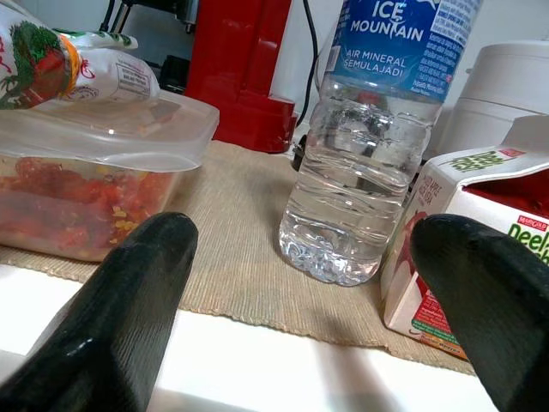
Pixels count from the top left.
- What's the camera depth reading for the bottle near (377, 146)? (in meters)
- 0.155 metres
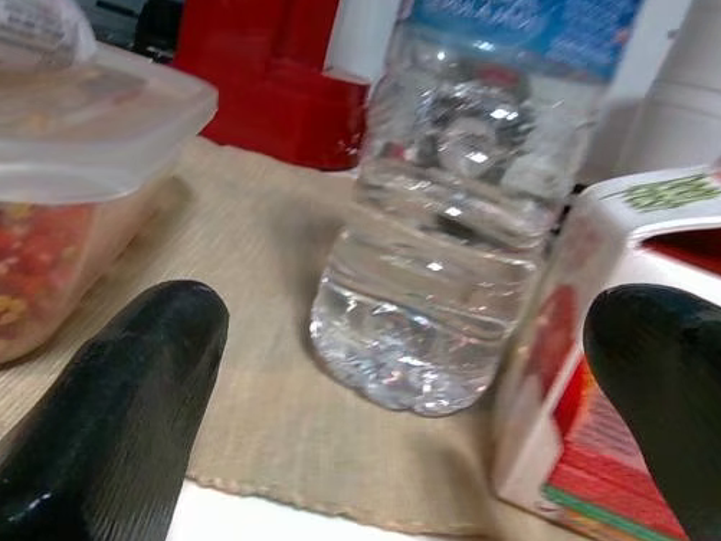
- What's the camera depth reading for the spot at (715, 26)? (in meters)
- 0.403 metres
